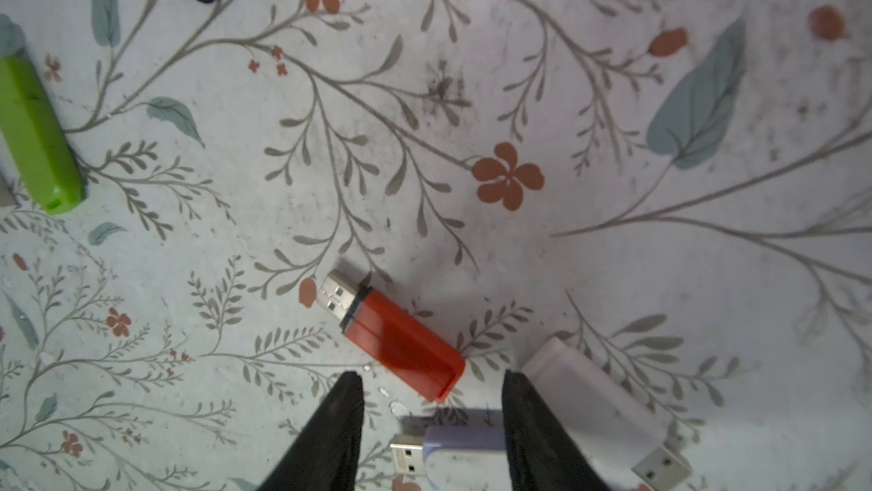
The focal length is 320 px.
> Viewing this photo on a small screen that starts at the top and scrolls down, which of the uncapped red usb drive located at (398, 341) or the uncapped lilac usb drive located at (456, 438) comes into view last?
the uncapped lilac usb drive
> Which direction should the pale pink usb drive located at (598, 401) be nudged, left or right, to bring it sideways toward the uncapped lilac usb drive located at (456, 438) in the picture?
left
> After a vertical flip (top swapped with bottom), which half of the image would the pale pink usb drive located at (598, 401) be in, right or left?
right
